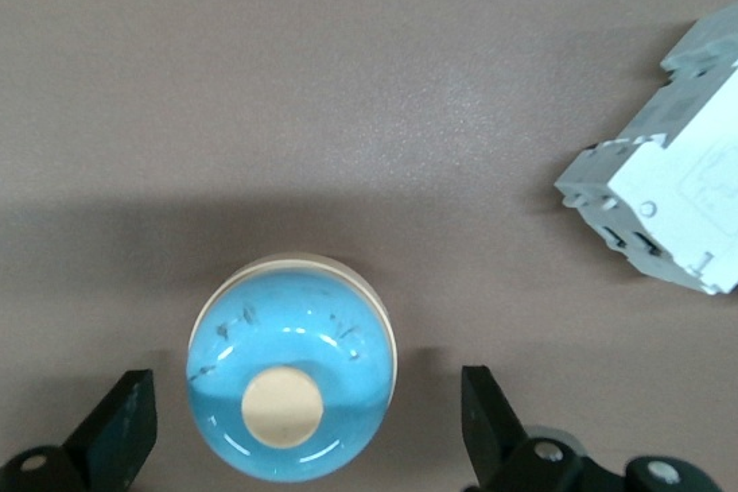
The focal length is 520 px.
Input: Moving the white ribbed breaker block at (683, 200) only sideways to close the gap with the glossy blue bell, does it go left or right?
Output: left
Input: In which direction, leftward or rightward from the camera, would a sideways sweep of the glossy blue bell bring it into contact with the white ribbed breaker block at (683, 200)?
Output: rightward
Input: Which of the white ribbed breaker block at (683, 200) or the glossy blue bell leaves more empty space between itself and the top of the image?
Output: the glossy blue bell
